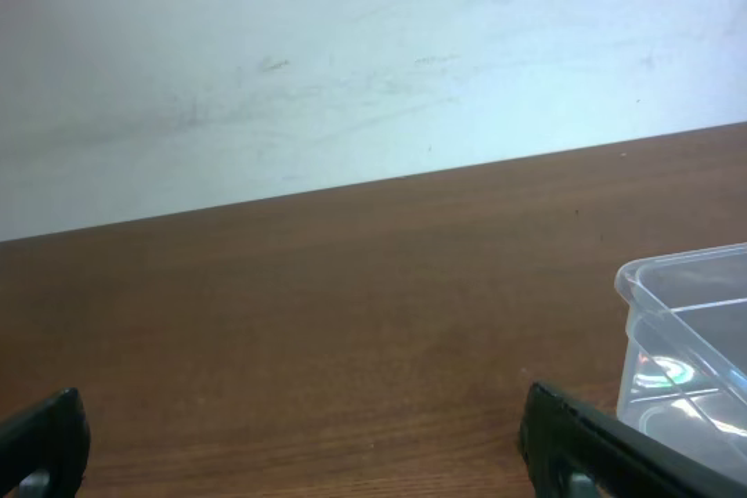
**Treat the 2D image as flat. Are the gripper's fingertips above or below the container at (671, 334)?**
Below.

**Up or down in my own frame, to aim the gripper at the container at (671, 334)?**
Down.

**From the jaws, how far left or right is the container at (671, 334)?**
Right by 6.0 inches.

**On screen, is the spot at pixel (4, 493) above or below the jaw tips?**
Below.

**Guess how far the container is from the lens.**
7.3 inches.

